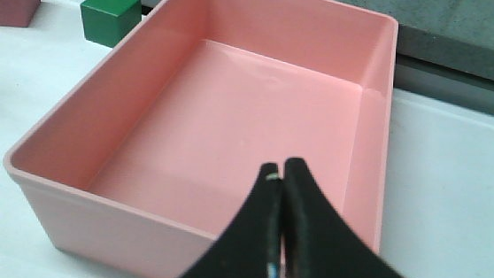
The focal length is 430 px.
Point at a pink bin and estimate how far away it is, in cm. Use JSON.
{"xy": [244, 72], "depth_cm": 52.4}
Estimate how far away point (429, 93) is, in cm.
55.7
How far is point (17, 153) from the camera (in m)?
0.278
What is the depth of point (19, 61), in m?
0.471
